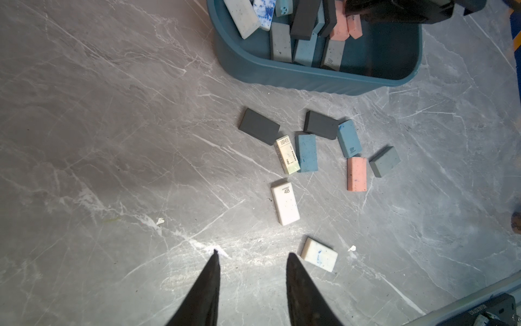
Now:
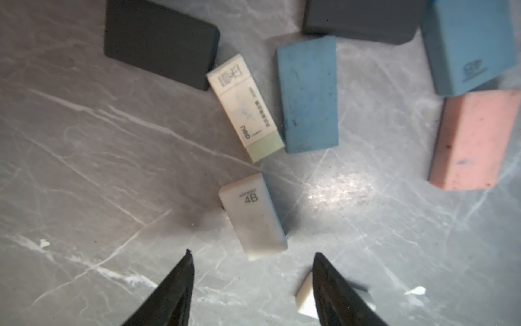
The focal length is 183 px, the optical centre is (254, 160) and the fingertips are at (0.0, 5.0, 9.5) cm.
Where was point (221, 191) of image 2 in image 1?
[273, 187]
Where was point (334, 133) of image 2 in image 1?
[316, 166]
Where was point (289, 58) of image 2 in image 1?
[302, 138]
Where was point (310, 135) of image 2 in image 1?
[308, 165]
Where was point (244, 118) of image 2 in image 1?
[287, 156]
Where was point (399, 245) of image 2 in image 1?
[342, 221]
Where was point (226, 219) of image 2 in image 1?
[271, 206]
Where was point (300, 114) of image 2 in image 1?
[305, 157]
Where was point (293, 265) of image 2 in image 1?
[299, 234]
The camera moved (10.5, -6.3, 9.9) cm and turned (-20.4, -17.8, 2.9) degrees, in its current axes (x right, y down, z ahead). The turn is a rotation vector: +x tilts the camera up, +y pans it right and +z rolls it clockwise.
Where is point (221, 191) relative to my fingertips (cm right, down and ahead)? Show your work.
In image 1: (273, 187)
Lens distortion: small
Corrected for the turn = (273, 187) rotated by (20.4, 17.8, -2.9) degrees = (335, 117)
Shift in x = 335 - 221 = 114 px
Pixels from centre = 335 - 254 = 81 px
Depth = (focal length * move right - pixels from centre * move ahead) / shift = (183 * 10.5 - 81 * 9.9) / 114 = (1921.5 - 801.9) / 114 = 1119.6 / 114 = 9.8 cm
Right of the camera = (x - centre x) * depth / focal length = (221 - 254) * 9.8 / 183 = -1.8 cm
Down from the camera = (y - centre y) * depth / focal length = (191 - 160) * 9.8 / 183 = 1.7 cm
From the fingertips = (right, down, depth) - fingertips = (-1.8, 1.7, 9.8) - (0.0, 5.0, 9.5) = (-1.8, -3.3, 0.3) cm
Between the fingers? no
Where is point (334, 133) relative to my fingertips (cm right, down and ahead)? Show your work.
In image 1: (316, 166)
Lens distortion: small
Corrected for the turn = (316, 166) rotated by (20.4, 17.8, -2.9) degrees = (395, 87)
Shift in x = 395 - 334 = 61 px
Pixels from centre = 395 - 254 = 141 px
Depth = (focal length * move right - pixels from centre * move ahead) / shift = (183 * 10.5 - 141 * 9.9) / 61 = (1921.5 - 1395.9) / 61 = 525.6 / 61 = 8.6 cm
Right of the camera = (x - centre x) * depth / focal length = (334 - 254) * 8.6 / 183 = 3.8 cm
Down from the camera = (y - centre y) * depth / focal length = (133 - 160) * 8.6 / 183 = -1.3 cm
From the fingertips = (right, down, depth) - fingertips = (3.8, -1.3, 8.6) - (0.0, 5.0, 9.5) = (3.8, -6.3, -0.9) cm
Between the fingers? no
